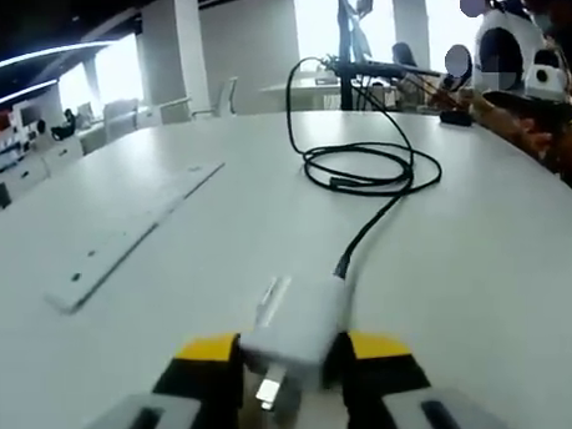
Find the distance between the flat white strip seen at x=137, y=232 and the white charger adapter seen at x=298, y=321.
0.20 meters

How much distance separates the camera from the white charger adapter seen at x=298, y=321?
0.10 meters

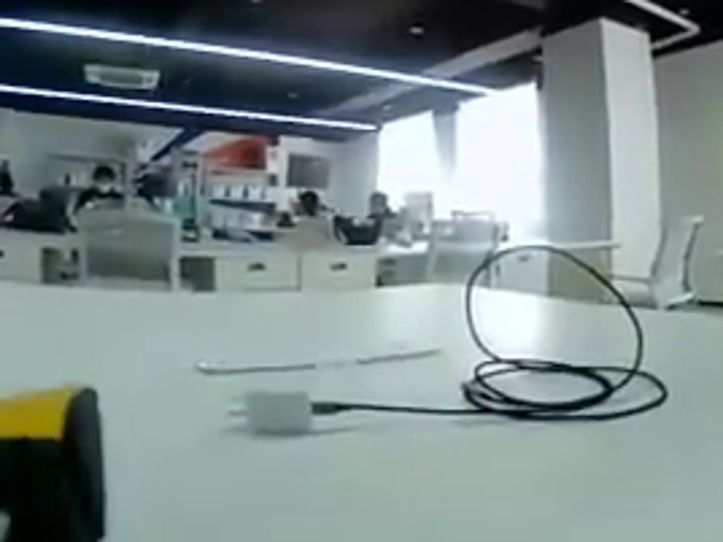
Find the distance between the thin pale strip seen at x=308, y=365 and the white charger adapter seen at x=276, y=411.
0.22 meters

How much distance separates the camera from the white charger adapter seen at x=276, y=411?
0.43 meters

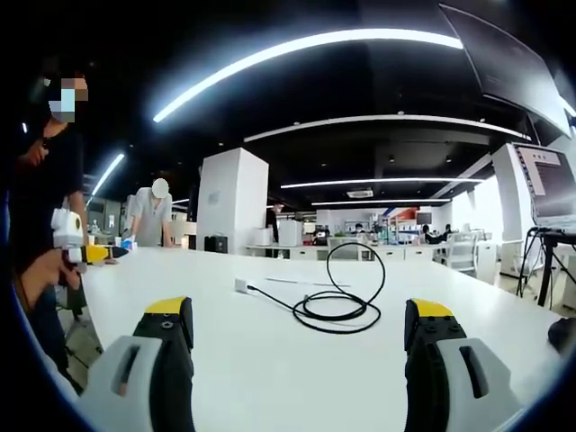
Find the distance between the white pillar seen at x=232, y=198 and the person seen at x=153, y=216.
1.87 meters

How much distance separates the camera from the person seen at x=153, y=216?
1.54 meters

